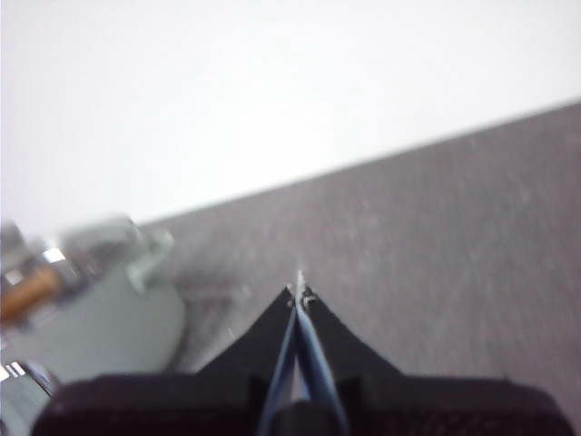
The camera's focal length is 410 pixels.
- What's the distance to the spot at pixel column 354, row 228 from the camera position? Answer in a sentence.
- The depth of the spot at pixel column 354, row 228 is 578 mm.
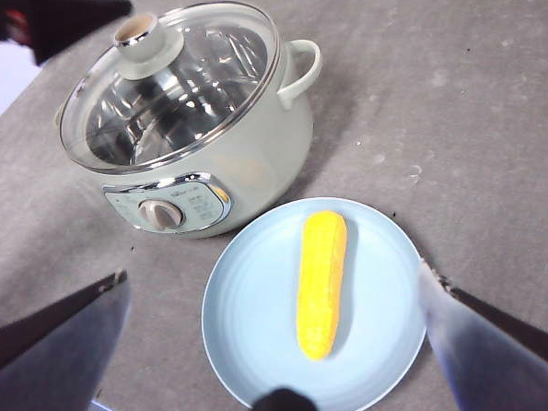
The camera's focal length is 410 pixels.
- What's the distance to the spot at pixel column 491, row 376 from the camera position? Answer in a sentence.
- The depth of the spot at pixel column 491, row 376 is 97 mm.
